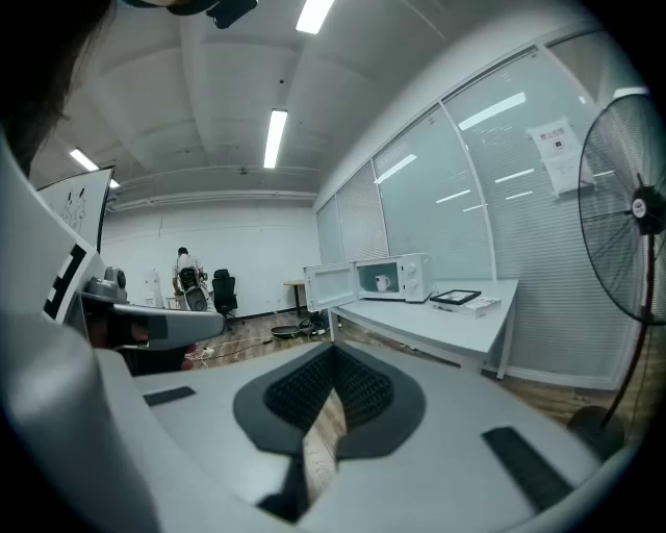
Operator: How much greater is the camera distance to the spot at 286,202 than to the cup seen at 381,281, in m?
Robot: 2.74 m.
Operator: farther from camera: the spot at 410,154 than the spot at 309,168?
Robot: No.
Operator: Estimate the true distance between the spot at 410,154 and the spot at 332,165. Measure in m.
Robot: 1.86 m.
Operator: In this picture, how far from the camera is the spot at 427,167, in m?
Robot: 1.21 m.
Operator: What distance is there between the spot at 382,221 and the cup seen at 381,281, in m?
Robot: 1.16 m.
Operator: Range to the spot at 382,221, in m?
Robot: 1.86 m.
